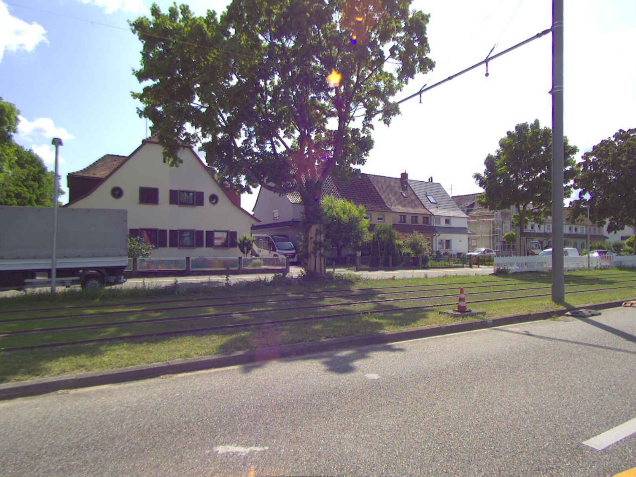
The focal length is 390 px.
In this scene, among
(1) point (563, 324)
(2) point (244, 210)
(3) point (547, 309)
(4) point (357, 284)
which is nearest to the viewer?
(1) point (563, 324)

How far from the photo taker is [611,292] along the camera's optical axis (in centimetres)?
1271

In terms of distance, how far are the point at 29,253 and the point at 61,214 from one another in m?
1.45

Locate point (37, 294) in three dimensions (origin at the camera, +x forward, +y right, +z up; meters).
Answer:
(10.56, -7.79, -1.49)

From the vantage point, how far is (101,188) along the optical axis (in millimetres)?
25105

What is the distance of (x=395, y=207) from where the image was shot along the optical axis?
45216 mm

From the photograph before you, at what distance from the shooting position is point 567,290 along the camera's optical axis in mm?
13849

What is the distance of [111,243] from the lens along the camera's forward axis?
1308 centimetres

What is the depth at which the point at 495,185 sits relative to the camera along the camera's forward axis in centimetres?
2593

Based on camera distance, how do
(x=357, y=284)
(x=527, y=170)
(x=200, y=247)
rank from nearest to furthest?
(x=357, y=284) → (x=527, y=170) → (x=200, y=247)

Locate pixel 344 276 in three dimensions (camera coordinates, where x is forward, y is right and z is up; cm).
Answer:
(1761, 120, -161)

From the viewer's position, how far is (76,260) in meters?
12.5

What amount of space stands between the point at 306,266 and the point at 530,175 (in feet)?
53.2

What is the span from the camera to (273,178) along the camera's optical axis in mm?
17193

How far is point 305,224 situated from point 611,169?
34371mm

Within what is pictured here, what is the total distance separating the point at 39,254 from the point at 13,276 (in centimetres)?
90

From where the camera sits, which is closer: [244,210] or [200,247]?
[200,247]

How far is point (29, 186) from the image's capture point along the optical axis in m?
36.2

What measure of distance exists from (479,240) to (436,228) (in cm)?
1169

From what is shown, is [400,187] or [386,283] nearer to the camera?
[386,283]

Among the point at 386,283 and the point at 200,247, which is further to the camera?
the point at 200,247

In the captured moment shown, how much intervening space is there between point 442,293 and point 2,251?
1374 centimetres

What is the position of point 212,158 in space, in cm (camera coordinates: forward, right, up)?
(1657, -453, 330)
